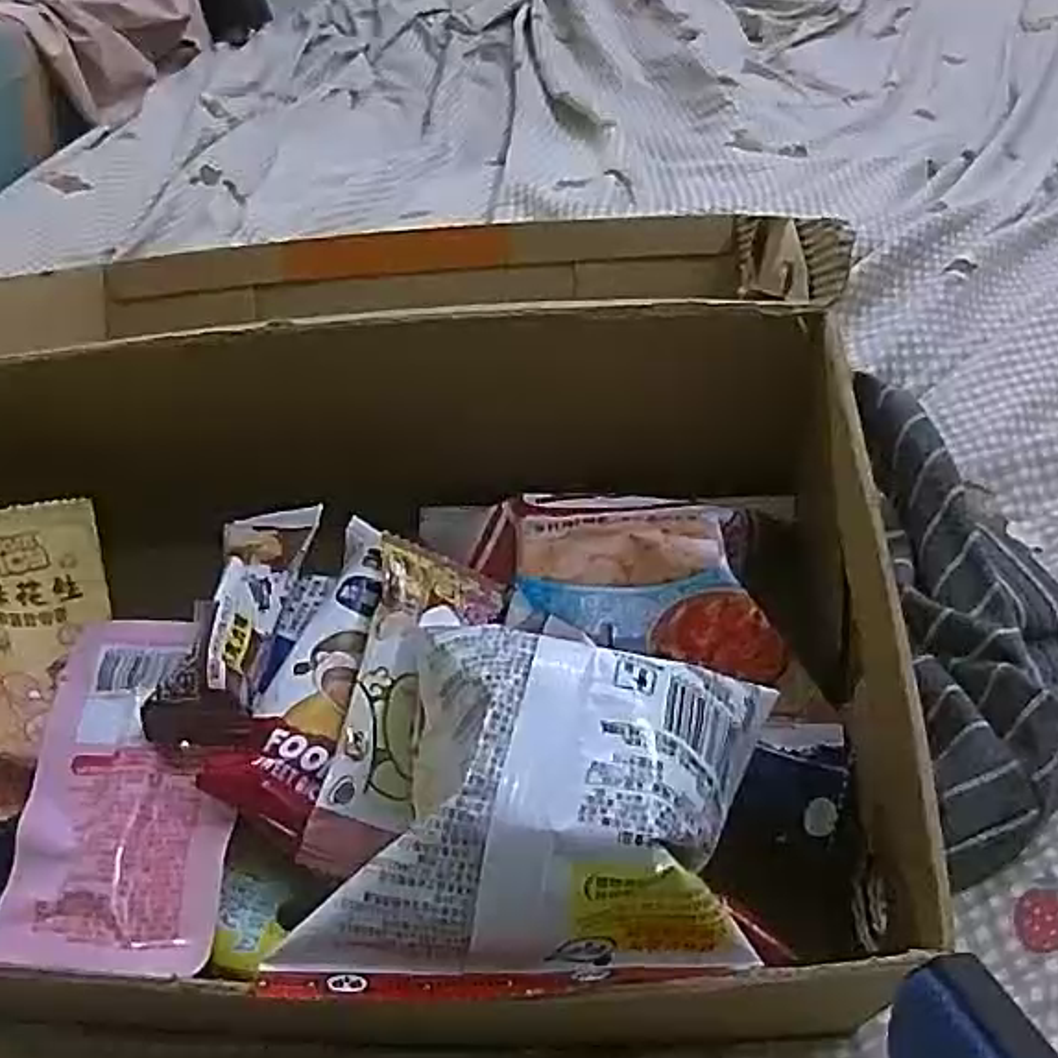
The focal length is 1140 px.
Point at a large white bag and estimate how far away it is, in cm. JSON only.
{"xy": [562, 791], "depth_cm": 21.3}
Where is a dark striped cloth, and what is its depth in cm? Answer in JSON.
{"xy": [992, 654], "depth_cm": 31.7}
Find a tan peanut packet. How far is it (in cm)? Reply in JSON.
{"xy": [23, 619], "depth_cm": 32.2}
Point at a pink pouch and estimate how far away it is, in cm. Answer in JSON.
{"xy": [106, 831], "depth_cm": 27.6}
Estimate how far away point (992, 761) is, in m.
0.301
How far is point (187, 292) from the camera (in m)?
0.489
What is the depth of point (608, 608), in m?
0.302
